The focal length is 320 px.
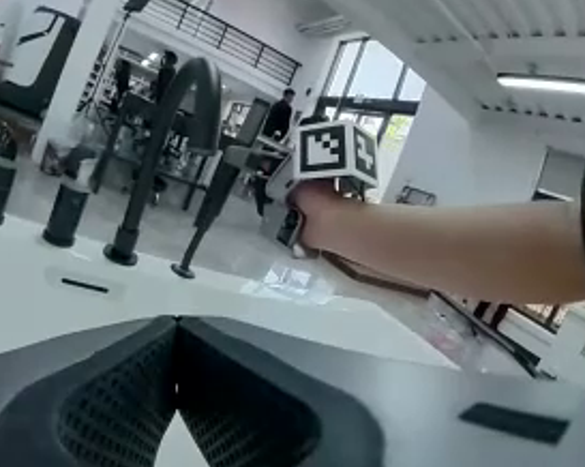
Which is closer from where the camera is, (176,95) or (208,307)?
(176,95)

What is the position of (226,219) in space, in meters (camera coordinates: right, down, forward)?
(-0.708, -0.141, 3.515)

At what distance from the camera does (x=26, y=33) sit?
191.7cm

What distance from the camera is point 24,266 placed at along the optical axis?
0.32 meters

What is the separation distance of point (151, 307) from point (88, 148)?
2.49 meters

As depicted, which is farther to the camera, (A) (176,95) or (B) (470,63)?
(B) (470,63)

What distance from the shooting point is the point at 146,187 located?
0.41 m

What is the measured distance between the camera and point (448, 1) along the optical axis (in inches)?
110.65

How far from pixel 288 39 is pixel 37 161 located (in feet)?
18.22

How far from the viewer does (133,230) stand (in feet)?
1.40

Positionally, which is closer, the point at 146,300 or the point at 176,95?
the point at 176,95

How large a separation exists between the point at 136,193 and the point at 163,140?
8.7 centimetres

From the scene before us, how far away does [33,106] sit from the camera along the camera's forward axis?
2.15 metres

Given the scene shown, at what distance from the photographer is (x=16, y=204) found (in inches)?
54.96

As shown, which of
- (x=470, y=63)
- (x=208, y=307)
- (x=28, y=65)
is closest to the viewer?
(x=208, y=307)

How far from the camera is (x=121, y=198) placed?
2475mm

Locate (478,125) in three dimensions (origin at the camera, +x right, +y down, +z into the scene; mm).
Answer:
(3127, -1587, 5155)

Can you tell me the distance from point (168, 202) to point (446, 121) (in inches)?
196.08

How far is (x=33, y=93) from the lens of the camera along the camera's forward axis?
2111mm

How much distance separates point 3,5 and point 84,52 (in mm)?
954

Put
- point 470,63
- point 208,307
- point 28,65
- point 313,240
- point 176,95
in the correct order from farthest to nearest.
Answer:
point 470,63, point 28,65, point 208,307, point 313,240, point 176,95

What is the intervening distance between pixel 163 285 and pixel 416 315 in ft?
12.28

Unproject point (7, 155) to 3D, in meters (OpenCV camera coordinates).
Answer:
(-1.556, -0.377, 1.290)
